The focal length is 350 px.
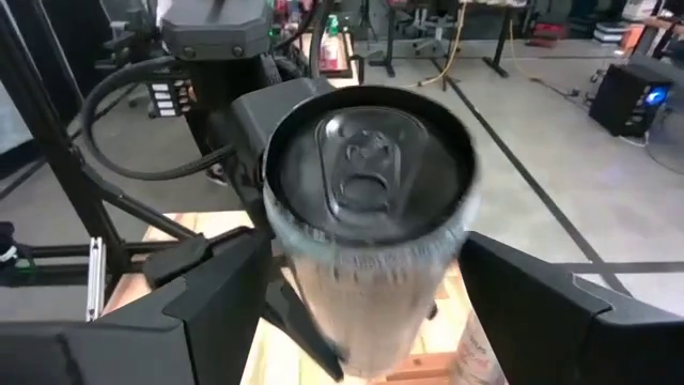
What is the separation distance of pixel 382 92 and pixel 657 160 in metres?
3.46

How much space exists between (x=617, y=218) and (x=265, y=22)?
2.58 meters

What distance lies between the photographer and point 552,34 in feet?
15.91

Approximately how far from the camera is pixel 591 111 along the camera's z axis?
124.34 inches

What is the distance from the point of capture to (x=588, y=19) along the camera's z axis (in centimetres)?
479.4

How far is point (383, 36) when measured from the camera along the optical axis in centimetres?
480.4

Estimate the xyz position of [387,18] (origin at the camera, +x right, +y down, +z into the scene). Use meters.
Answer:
(0.632, -2.262, 4.594)

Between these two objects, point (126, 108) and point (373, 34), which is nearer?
point (126, 108)

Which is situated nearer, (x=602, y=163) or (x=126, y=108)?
(x=602, y=163)

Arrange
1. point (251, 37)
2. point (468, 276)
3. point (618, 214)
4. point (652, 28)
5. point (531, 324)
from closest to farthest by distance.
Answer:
point (531, 324) → point (468, 276) → point (251, 37) → point (618, 214) → point (652, 28)

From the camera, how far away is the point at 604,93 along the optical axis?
2985 millimetres

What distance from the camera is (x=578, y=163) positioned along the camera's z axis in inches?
101.78

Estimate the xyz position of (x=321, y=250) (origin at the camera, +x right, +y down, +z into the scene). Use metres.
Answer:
(-0.004, 0.014, 0.078)

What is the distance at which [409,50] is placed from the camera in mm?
4668

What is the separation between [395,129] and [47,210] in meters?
2.83

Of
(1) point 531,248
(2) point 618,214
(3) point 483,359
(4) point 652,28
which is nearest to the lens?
(3) point 483,359

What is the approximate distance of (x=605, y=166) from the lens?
2543mm

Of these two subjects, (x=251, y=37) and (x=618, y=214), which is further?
(x=618, y=214)

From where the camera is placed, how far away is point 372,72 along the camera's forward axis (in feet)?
13.68

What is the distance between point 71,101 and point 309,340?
3.82 meters

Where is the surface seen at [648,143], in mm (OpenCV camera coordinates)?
(2510, -368, 2792)

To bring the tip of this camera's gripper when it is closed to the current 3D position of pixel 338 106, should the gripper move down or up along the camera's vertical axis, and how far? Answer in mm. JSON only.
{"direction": "up", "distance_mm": 41}

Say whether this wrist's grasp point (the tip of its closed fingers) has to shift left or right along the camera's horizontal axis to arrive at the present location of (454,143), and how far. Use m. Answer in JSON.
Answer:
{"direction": "right", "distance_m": 0.019}

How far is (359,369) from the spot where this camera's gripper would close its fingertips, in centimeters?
7.1

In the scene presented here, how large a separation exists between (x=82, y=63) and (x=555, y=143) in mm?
4005

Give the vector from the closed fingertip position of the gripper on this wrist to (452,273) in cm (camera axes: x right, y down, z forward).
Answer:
(22.4, 15.6, 61.2)

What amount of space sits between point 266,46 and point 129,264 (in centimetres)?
68.6
